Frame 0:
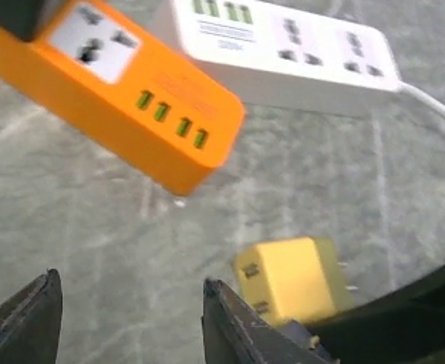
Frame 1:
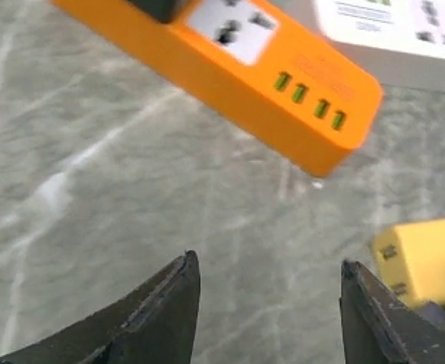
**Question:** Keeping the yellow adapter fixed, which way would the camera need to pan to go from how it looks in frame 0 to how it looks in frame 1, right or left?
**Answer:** Left.

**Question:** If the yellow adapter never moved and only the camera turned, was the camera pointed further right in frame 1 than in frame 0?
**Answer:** No.

